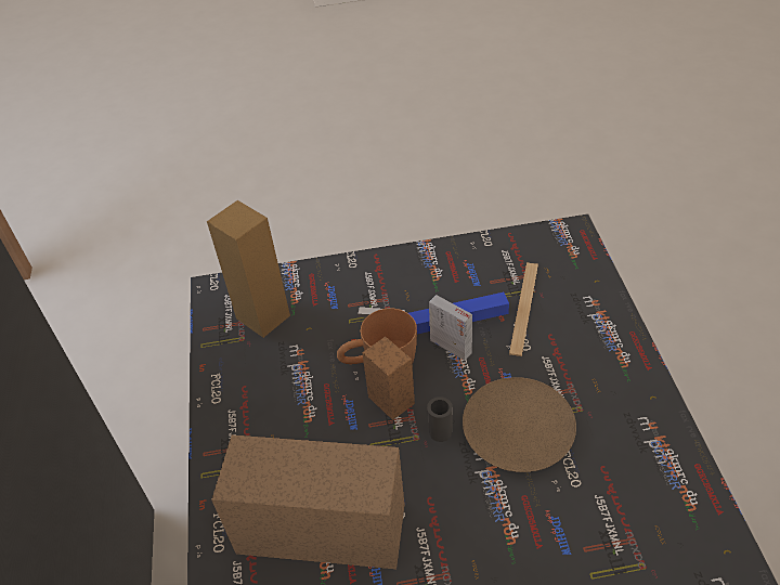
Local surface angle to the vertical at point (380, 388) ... 0 deg
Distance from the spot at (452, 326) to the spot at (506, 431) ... 155 millimetres
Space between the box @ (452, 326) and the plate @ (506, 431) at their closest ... 55 millimetres
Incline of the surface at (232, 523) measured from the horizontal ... 90 deg
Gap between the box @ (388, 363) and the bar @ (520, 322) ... 152 millimetres
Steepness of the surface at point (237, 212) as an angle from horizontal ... 0 deg
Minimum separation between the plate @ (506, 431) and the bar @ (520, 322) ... 45 millimetres
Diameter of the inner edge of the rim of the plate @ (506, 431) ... 140 millimetres
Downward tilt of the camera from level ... 47 deg
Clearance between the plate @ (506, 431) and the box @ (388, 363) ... 67 millimetres
